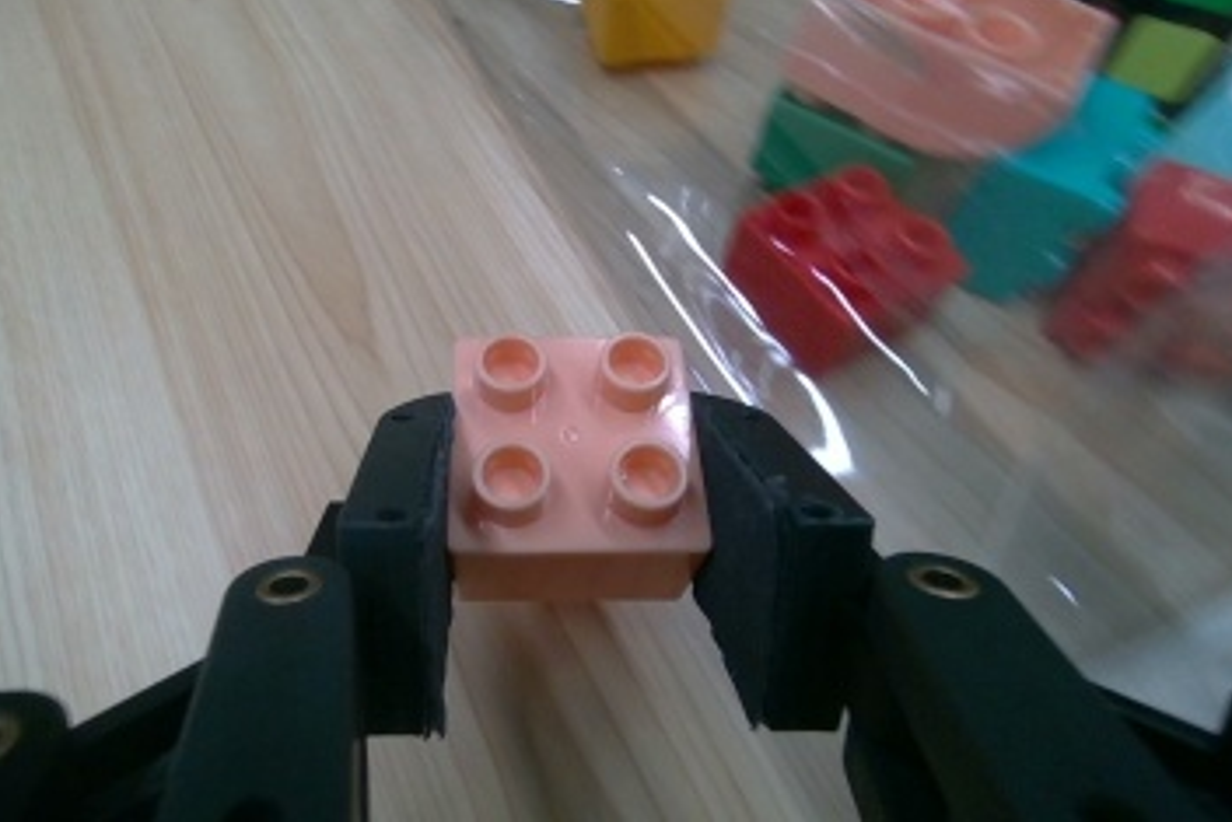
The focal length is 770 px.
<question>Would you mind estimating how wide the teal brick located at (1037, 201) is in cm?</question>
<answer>approx. 2.1cm</answer>
